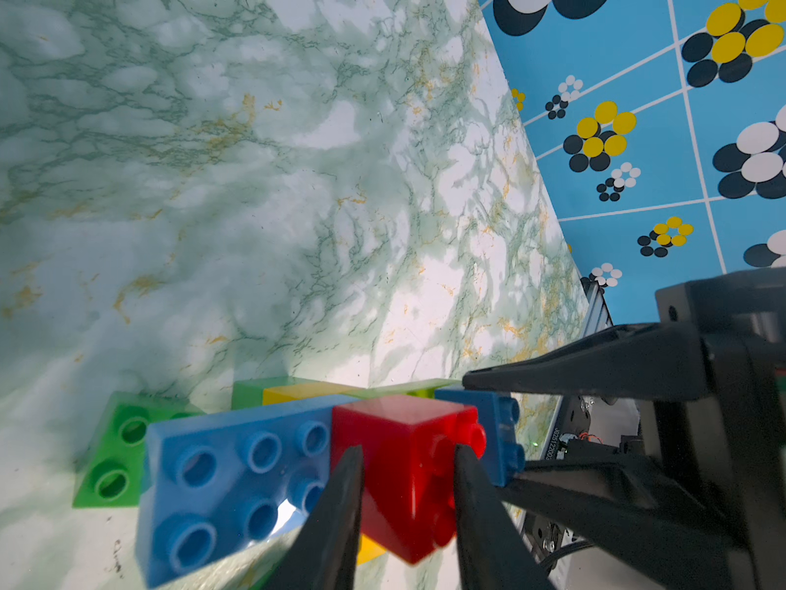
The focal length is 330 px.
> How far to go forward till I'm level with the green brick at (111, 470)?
0.012 metres
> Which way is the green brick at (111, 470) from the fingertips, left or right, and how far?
left 0.100 metres
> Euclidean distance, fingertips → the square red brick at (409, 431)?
0.015 metres
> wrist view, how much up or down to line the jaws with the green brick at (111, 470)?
down 0.019 metres
